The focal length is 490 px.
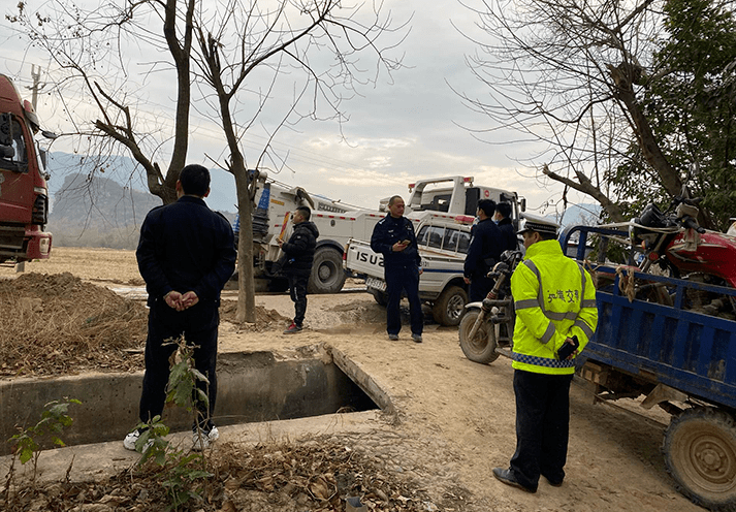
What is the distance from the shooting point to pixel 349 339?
6918 mm

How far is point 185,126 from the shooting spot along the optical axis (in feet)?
22.7

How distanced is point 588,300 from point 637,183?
20.2 feet

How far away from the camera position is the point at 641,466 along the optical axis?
410 centimetres

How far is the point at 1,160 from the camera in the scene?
771cm

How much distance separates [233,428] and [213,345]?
730mm

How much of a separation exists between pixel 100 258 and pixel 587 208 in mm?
19169

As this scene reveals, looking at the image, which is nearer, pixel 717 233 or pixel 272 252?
pixel 717 233

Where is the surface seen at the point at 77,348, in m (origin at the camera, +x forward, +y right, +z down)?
(5.43, -3.18, 1.01)

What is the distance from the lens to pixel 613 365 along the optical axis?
13.5 ft

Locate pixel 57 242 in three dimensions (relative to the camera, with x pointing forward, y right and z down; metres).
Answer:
(46.31, -29.08, -1.30)

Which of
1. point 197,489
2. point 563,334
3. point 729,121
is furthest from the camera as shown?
point 729,121

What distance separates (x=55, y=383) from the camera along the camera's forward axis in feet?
15.4

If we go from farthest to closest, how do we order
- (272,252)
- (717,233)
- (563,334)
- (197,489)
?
(272,252)
(717,233)
(563,334)
(197,489)

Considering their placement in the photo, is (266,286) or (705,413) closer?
(705,413)

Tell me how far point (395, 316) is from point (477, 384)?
6.44 feet

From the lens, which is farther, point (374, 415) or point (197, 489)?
point (374, 415)

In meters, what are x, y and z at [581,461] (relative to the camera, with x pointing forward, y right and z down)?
(3.99, 1.72, 1.66)

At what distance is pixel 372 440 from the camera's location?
12.5ft

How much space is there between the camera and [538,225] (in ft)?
11.6

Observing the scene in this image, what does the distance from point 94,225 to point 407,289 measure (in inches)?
2853

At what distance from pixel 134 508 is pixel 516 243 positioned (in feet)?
18.0

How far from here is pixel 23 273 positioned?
1093cm
